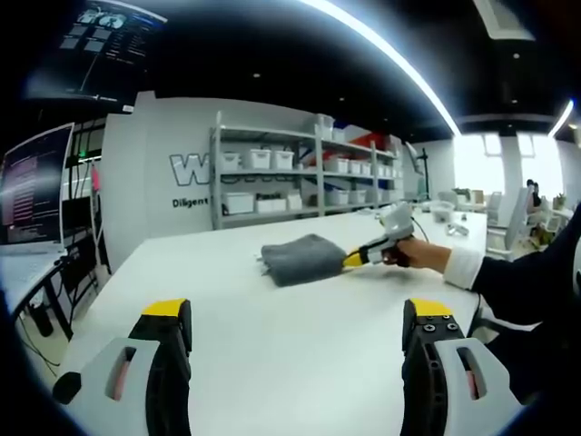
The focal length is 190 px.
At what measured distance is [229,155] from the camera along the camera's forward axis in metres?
2.251

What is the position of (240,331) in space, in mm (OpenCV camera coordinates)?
(-81, 171, 244)

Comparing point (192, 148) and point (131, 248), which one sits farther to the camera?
point (192, 148)

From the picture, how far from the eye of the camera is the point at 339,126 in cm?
390.6

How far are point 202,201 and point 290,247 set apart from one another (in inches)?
95.55

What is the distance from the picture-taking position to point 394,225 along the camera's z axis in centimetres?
38.2

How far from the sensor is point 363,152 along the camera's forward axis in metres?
3.671

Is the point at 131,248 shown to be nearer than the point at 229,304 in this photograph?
No

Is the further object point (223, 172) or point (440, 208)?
point (223, 172)

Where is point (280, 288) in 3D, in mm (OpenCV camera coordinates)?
(-29, 151, 388)

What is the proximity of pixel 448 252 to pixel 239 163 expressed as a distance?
252.1 centimetres

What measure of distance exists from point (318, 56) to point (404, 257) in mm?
2677

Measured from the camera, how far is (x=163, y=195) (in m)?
2.212

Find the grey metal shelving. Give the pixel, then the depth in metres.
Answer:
(309, 173), 2.701 metres

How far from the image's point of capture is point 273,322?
268 mm

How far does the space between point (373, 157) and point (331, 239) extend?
335.8 centimetres

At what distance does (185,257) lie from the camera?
58.8cm

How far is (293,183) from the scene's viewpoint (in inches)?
130.95
